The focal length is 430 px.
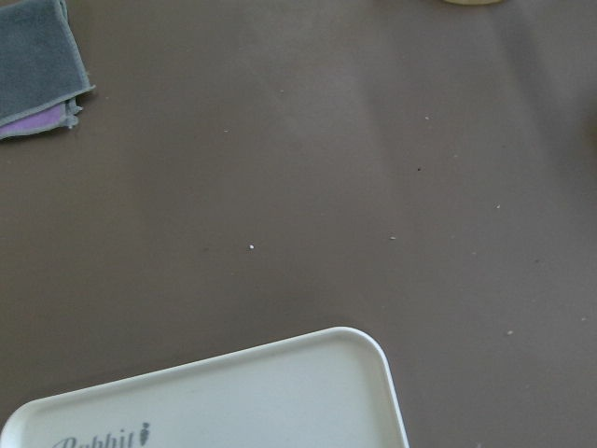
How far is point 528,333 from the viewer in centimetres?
32.6

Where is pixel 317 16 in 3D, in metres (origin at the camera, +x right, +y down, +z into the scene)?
(0.016, -0.183, 0.382)

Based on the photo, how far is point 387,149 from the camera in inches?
14.08

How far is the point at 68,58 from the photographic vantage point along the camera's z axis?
1.287 feet

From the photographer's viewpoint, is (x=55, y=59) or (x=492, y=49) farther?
(x=55, y=59)

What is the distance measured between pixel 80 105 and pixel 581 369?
46.6cm

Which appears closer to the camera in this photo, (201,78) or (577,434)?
(577,434)

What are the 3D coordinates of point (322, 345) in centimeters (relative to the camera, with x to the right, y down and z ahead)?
(1.8, 9.5, 33.4)

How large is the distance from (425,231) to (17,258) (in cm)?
34.7

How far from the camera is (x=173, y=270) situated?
359mm

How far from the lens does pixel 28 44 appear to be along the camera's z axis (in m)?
0.396

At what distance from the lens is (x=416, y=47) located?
0.369m

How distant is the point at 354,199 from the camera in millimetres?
354

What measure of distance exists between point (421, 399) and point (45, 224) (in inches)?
13.53

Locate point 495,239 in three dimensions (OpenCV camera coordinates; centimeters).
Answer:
(15.4, 1.3, 33.9)

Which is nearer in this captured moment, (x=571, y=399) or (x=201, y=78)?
(x=571, y=399)

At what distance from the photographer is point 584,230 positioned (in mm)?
333

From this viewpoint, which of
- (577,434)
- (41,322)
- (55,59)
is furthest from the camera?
(55,59)

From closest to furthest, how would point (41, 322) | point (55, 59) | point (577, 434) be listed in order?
point (577, 434)
point (41, 322)
point (55, 59)

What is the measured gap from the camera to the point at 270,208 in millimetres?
359

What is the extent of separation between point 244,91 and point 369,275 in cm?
19.2

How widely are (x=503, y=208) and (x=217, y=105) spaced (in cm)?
25.3

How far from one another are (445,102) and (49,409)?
40.8 cm
